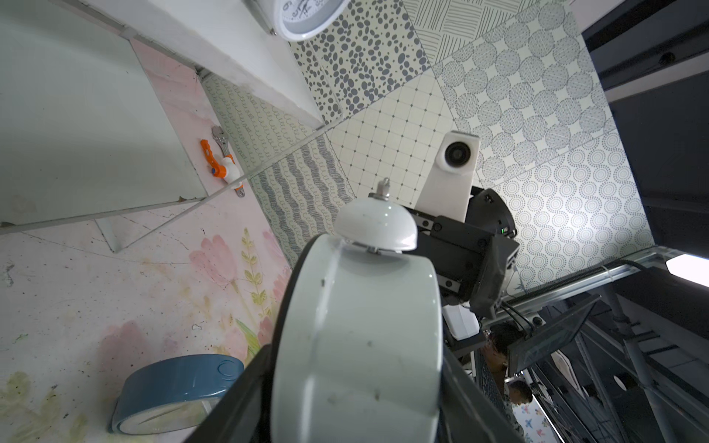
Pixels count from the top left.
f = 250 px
distance between point 216,185 and point 479,391 (mm) ... 649
point 432,382 camera depth (mm) ... 74
point 479,391-point 554,230 closer to camera ... point 479,391
point 216,185 depth estimate (mm) ... 599
closest between point 278,177 and point 287,306 ... point 287,306
viewer distance to point 287,239 (mm) ... 832
